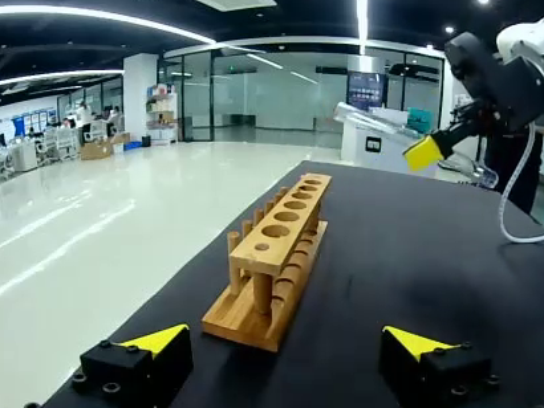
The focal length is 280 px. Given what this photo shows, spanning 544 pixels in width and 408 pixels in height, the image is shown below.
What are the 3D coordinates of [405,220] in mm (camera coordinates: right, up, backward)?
(244, -27, -471)

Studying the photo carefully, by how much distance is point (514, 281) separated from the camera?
26.4 cm

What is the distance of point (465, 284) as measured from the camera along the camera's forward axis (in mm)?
274

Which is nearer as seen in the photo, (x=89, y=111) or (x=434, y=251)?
(x=434, y=251)

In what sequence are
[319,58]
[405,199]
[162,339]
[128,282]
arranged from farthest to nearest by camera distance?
[319,58], [128,282], [405,199], [162,339]

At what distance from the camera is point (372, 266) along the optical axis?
1.065ft

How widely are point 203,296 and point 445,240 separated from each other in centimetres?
37.5

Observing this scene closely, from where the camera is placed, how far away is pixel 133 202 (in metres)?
3.104

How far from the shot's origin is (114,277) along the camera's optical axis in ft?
5.529

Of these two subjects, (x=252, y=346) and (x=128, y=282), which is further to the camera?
(x=128, y=282)

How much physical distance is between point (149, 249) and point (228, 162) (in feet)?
8.792

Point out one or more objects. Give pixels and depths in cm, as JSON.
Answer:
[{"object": "rack", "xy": [277, 253], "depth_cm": 19.1}]

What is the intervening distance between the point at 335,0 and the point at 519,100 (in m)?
4.369

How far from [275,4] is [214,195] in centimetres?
299.8

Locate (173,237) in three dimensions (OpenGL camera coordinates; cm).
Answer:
(-84.2, -27.3, -225.9)

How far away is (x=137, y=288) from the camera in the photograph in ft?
5.248

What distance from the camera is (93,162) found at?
5.205 m

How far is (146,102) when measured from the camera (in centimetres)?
576.9
